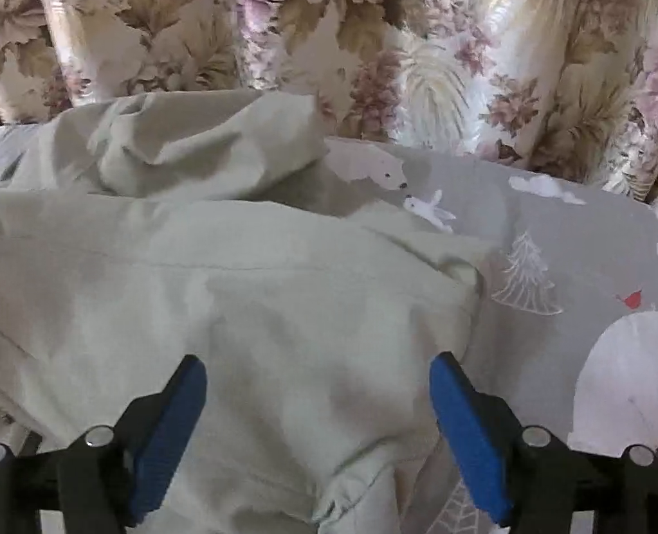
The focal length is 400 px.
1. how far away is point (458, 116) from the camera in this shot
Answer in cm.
36.8
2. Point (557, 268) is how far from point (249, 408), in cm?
23.5
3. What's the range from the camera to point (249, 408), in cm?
16.0
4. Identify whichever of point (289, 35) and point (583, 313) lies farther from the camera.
point (289, 35)
